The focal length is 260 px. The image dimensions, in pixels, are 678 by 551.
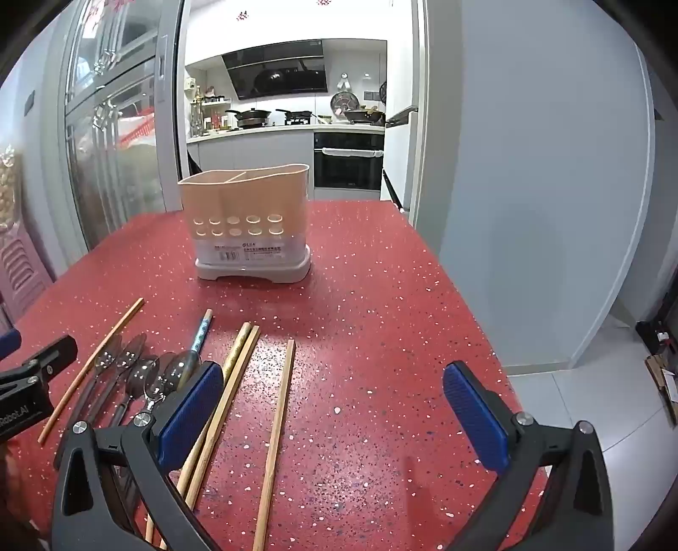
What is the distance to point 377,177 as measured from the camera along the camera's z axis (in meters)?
1.84

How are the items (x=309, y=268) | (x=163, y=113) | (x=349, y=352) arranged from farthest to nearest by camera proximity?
(x=163, y=113)
(x=309, y=268)
(x=349, y=352)

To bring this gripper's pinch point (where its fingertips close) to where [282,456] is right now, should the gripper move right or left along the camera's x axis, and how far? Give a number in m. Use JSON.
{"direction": "left", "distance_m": 0.033}

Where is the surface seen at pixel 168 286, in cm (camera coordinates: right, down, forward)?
(-22.3, -0.5, 30.5)

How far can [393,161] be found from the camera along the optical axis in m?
0.89

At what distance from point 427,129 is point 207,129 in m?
2.41

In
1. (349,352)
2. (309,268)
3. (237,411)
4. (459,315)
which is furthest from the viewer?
(309,268)

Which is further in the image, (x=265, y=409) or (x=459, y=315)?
(x=459, y=315)

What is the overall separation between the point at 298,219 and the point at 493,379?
0.25 metres

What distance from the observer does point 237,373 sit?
0.634 ft

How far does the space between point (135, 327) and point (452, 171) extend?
59.2 cm

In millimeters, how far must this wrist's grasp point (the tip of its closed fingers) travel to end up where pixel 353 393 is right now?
74

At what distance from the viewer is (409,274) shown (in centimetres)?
32.9

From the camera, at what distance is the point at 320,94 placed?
1890 millimetres

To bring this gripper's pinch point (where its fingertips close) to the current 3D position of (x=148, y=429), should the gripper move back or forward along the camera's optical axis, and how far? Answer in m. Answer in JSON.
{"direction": "back", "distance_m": 0.074}

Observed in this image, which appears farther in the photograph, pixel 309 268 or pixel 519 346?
pixel 519 346

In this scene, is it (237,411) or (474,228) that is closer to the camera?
(237,411)

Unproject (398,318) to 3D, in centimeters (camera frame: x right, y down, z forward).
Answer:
(6.8, 2.9, 26.0)

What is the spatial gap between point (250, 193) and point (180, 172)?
53.5 cm

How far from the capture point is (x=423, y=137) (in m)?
0.43

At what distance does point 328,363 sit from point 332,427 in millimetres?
61

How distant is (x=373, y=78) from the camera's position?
1743 millimetres

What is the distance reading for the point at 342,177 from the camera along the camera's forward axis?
187.2 cm

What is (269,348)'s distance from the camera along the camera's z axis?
22.5 cm

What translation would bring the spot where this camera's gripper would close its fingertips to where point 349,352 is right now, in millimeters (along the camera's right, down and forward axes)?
(14, 18, 93)

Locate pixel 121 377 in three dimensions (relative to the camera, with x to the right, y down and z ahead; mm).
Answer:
(-194, 81, 172)

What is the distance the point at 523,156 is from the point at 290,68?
2331mm
